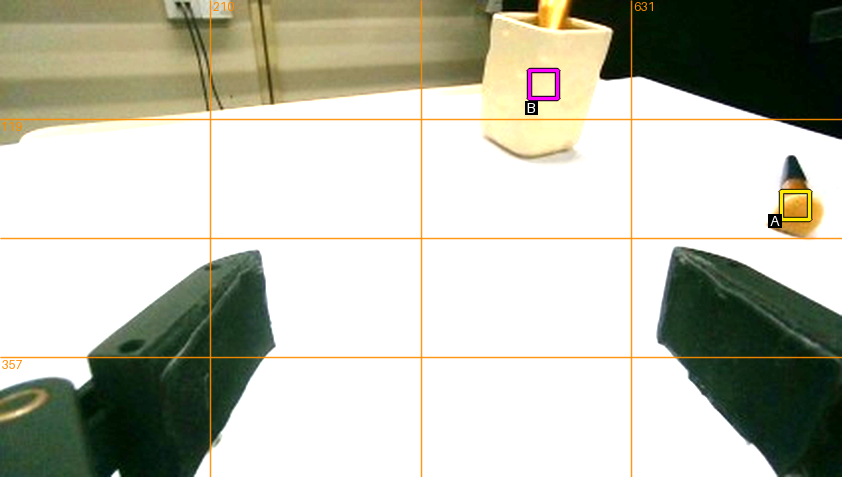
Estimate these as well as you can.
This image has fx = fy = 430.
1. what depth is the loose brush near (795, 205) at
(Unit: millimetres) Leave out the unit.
314
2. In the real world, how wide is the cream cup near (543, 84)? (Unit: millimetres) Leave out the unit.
95
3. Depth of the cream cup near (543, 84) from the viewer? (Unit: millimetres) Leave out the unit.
348
